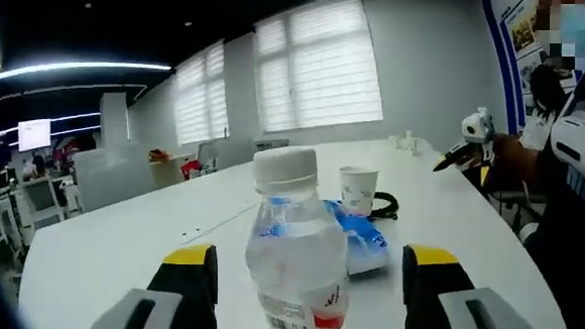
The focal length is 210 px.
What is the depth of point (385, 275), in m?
0.22
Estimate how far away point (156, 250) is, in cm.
28.7
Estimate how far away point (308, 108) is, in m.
2.78
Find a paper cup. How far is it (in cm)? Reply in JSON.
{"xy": [357, 181], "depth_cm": 35.3}
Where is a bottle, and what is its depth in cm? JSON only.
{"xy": [297, 246], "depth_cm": 8.9}
